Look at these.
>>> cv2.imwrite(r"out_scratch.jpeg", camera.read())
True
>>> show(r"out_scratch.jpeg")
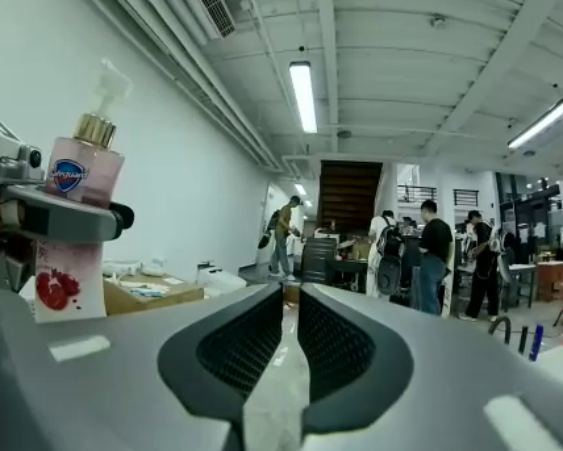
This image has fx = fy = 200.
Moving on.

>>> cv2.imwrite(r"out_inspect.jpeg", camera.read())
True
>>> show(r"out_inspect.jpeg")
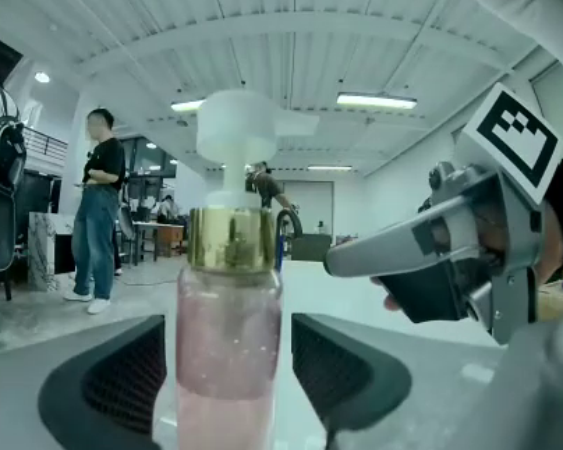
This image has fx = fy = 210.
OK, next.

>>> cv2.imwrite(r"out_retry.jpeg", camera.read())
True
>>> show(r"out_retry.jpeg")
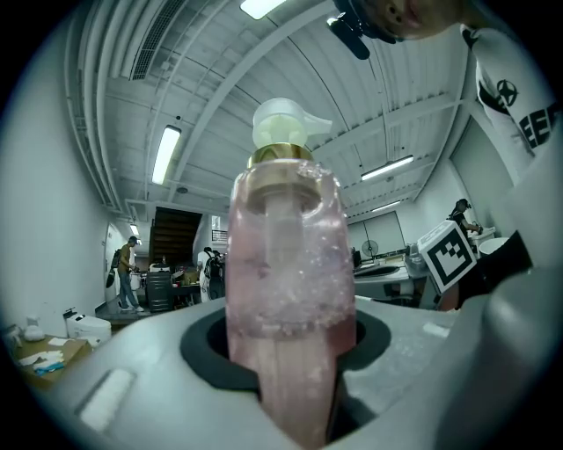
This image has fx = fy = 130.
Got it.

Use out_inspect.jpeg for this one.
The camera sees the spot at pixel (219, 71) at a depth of 2.29 meters.
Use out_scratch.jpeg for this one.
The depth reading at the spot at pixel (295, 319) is 2.54 meters.
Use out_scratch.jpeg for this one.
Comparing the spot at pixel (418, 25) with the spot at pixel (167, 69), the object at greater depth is the spot at pixel (167, 69).
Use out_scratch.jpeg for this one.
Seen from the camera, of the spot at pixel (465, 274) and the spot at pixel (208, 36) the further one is the spot at pixel (465, 274).
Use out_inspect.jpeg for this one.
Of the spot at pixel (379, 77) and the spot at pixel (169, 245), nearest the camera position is the spot at pixel (379, 77).
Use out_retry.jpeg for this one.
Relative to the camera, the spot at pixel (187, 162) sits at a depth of 1.76 meters.
